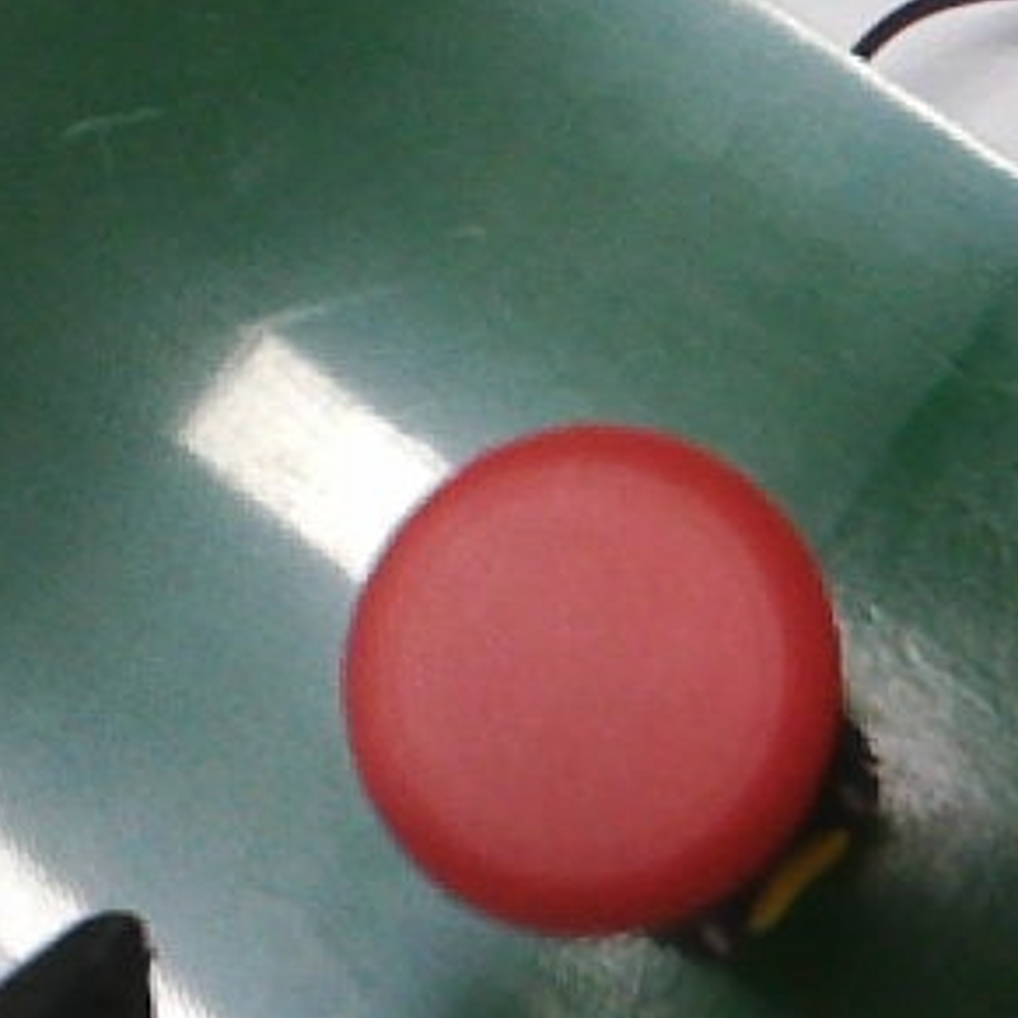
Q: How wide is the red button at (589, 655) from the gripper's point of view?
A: It's about 34 millimetres across.
